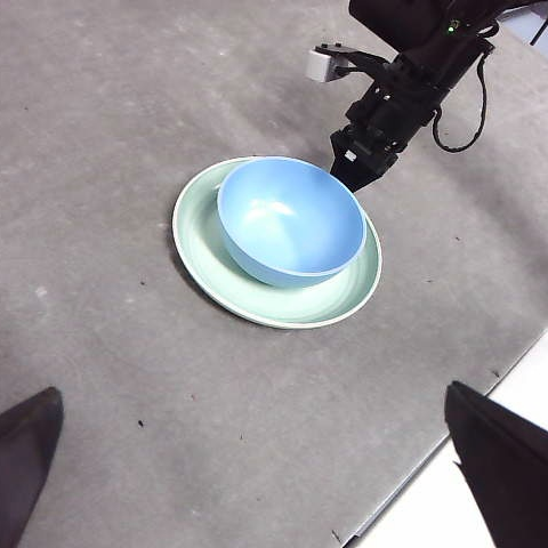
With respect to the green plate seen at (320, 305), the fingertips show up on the left side of the frame.
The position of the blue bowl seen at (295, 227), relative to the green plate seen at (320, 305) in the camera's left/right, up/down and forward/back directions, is 2.0 centimeters left, 7.5 centimeters up and 3.9 centimeters forward.
